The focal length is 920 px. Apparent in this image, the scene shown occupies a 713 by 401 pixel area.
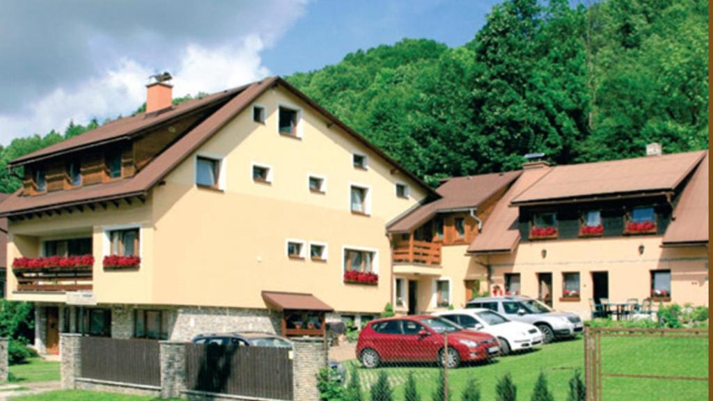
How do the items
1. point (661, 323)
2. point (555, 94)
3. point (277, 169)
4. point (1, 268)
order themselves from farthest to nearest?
point (555, 94) > point (1, 268) > point (277, 169) > point (661, 323)

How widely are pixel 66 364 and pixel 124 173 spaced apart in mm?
10224

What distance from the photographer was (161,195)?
32969mm

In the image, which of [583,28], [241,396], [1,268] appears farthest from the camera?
[583,28]

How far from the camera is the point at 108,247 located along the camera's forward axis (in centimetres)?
3441

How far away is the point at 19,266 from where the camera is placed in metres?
38.3

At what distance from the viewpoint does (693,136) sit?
5159 centimetres

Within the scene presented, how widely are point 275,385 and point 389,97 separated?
5140cm

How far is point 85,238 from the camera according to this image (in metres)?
37.8

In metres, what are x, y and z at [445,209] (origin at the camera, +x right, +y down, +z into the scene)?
(4.18, 0.44, 42.94)

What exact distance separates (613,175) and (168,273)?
1927cm

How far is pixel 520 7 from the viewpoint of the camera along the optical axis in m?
59.6

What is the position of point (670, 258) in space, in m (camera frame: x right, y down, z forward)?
(12.41, 2.30, 36.31)

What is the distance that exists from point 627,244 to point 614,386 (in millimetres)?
18298

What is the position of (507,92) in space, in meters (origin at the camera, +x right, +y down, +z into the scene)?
(9.02, -6.45, 54.81)

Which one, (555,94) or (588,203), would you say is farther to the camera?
(555,94)

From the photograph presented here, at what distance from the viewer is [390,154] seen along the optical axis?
61.3 m

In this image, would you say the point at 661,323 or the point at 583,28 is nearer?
the point at 661,323

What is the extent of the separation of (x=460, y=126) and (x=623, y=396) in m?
39.2

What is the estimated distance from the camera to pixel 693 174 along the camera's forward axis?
3828 centimetres

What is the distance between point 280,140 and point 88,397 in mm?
16178

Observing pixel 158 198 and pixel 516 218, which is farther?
pixel 516 218

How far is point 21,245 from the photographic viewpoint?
39.7 m
